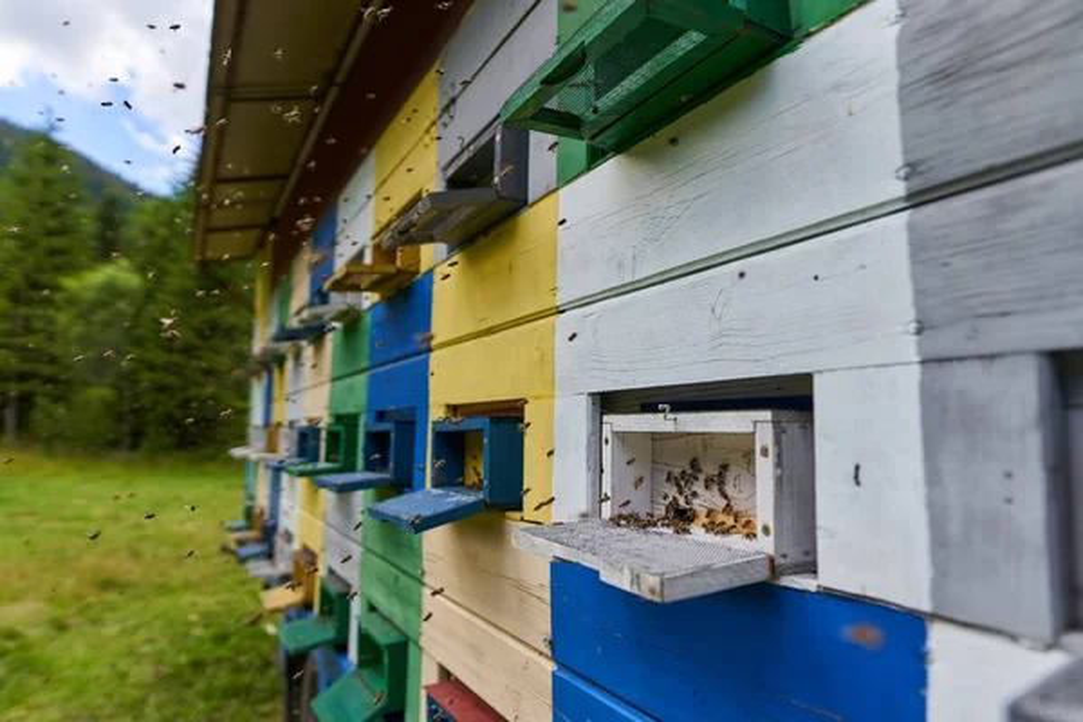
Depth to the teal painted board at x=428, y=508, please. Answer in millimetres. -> 1088 millimeters
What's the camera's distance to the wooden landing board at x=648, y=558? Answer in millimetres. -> 639 millimeters
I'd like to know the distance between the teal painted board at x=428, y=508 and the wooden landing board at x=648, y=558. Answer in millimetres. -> 521 millimeters
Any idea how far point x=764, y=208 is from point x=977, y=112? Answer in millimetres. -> 192 millimeters
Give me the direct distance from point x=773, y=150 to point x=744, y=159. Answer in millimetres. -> 34 millimeters
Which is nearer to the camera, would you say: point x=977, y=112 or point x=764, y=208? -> Point x=977, y=112
